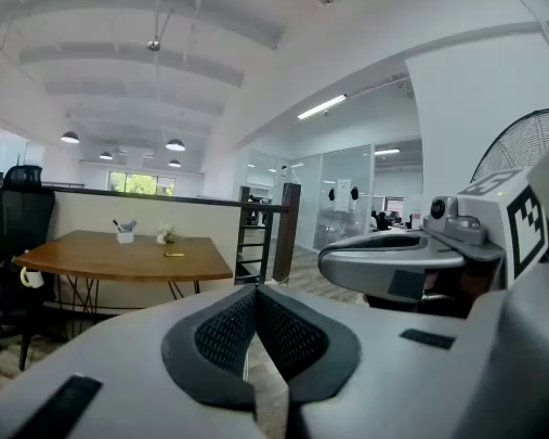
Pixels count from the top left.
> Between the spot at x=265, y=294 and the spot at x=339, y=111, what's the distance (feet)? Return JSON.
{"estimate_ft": 12.5}
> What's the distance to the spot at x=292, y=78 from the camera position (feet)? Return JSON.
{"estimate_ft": 5.0}
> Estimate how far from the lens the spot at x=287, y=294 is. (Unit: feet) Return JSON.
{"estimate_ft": 0.3}
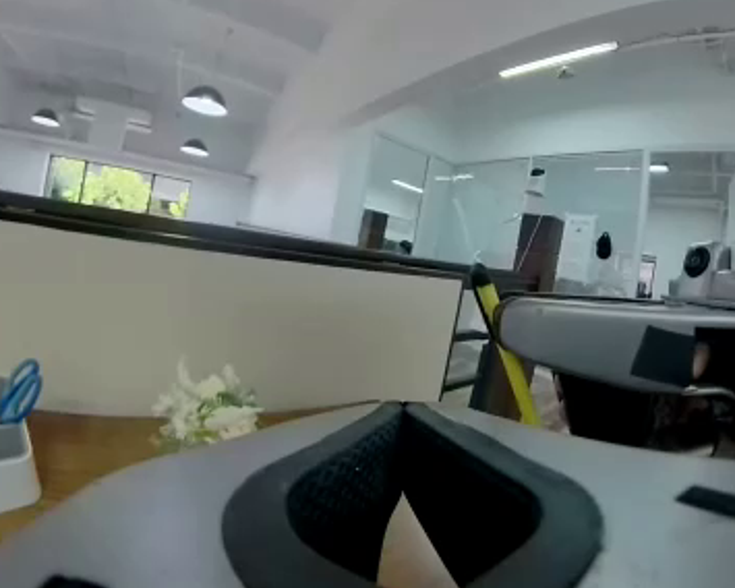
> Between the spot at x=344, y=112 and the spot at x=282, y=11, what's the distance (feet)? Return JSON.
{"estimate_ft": 5.7}
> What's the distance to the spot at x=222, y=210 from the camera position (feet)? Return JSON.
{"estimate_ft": 17.0}
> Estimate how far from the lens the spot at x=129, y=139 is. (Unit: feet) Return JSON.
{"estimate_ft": 13.8}
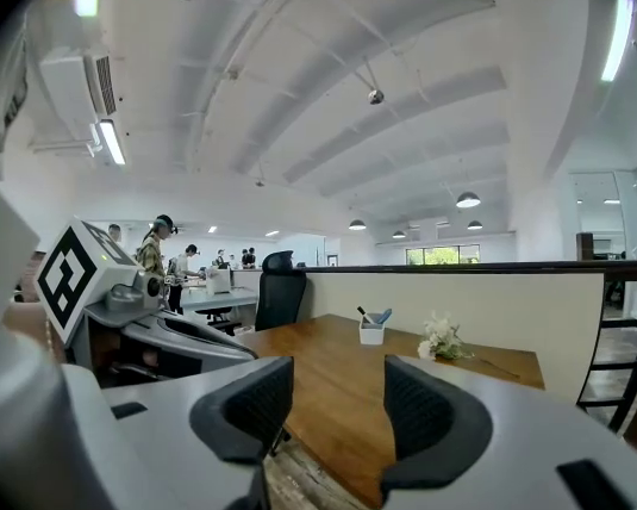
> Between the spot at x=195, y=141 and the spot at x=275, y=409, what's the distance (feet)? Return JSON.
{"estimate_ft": 13.4}
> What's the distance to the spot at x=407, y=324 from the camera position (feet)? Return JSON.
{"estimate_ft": 2.2}
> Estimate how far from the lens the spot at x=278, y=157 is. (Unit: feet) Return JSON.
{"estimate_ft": 12.7}
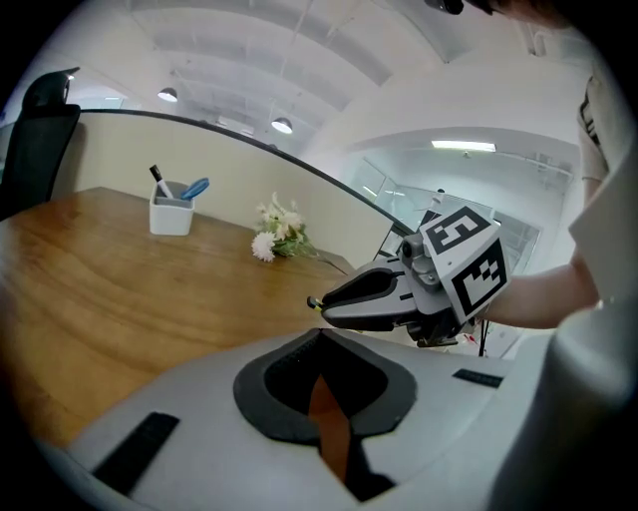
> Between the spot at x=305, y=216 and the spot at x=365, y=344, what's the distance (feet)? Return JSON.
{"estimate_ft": 1.7}
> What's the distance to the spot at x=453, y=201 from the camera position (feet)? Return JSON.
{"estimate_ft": 7.6}
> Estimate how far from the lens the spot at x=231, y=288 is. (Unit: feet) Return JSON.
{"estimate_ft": 0.7}
